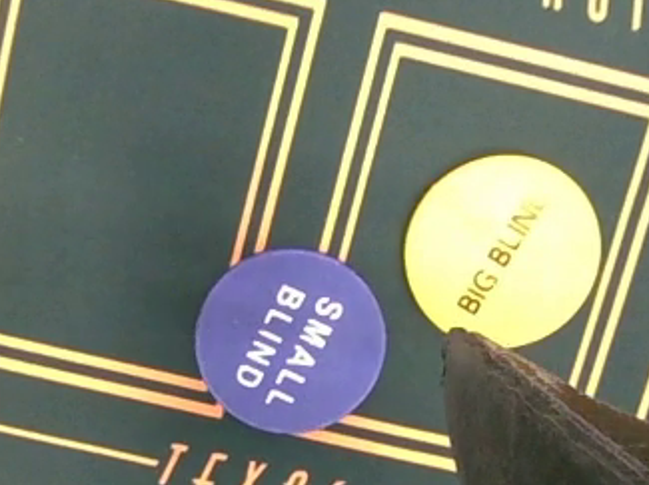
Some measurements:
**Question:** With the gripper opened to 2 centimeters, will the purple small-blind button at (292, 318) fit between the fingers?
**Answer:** no

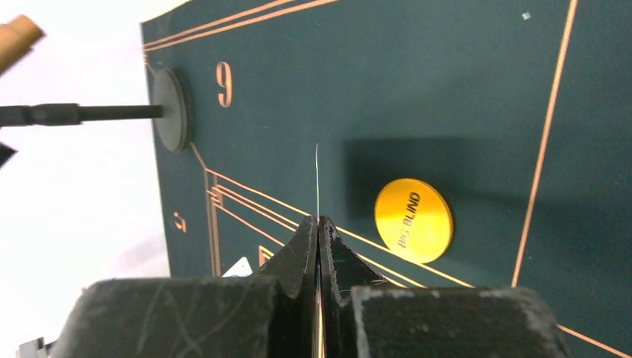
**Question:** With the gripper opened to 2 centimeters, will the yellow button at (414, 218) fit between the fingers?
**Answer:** no

